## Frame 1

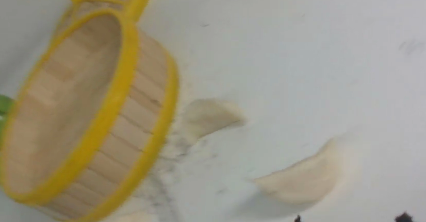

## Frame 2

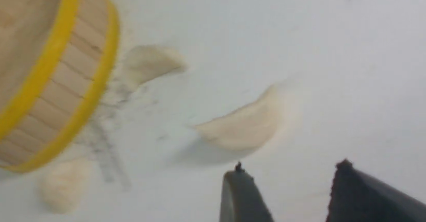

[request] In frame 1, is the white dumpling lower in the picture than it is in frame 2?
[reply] Yes
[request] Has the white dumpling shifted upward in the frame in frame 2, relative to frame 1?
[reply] Yes
